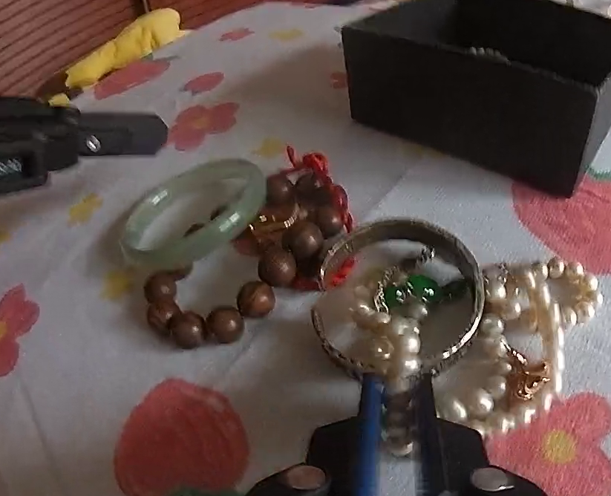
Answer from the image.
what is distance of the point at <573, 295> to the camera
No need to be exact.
14 cm.

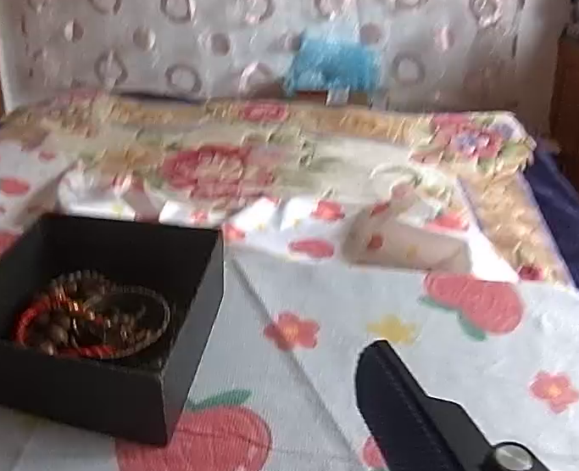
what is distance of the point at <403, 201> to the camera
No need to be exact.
90 cm.

